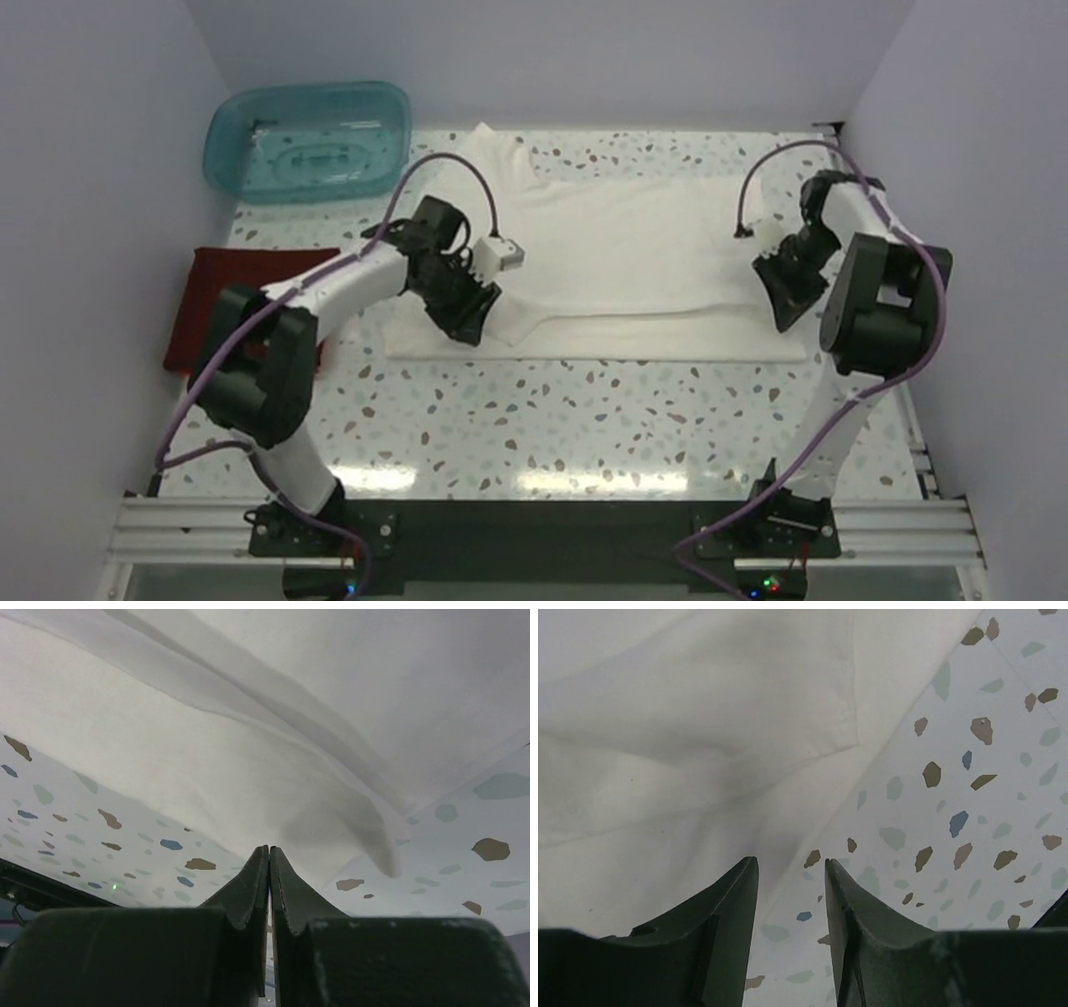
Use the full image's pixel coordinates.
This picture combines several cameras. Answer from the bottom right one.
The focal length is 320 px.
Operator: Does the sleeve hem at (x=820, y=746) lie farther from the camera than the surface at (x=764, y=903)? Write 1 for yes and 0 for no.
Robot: 0
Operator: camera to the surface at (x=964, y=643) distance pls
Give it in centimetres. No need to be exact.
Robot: 17 cm
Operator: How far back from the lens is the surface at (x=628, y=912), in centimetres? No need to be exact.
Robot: 18 cm
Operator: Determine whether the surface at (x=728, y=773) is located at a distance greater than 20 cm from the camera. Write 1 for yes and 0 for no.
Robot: 0
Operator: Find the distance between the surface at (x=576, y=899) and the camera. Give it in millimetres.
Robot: 167 mm
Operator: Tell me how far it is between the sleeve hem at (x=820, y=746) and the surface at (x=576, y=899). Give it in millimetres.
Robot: 151 mm
